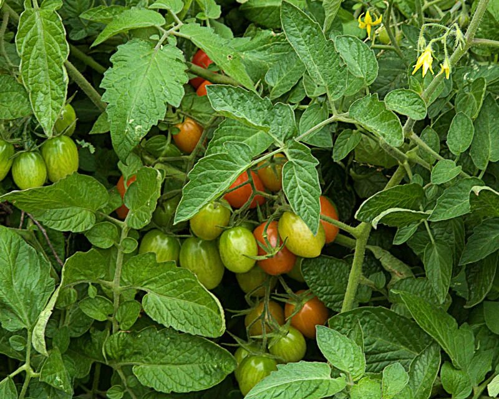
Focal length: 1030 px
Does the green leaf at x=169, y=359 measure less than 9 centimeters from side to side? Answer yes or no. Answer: Yes.
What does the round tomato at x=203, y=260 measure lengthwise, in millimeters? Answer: 41 millimeters.
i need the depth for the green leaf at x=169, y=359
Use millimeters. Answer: 740 millimeters.
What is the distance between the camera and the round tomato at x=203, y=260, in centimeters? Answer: 77.6 centimeters.
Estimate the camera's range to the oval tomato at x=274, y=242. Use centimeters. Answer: 76.7 centimeters.
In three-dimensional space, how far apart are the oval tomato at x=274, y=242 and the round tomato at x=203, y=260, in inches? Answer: 2.2 inches.
